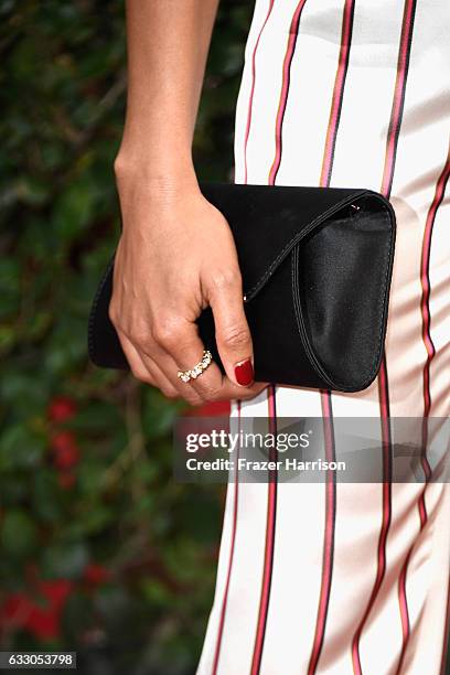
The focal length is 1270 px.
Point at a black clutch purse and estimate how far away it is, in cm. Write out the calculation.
Pixel: (296, 285)
Edges: (88, 333), (393, 258)
Apparent size = sqrt((393 - 88)**2 + (333 - 258)**2) = 314 px
Real size ~ 22.0 cm
Distance from the camera = focal length * real size / apparent size = 1270 * 22.0 / 314 = 89.0 cm
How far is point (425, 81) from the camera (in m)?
0.889
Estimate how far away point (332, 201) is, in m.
0.867
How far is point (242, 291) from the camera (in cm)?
91.0
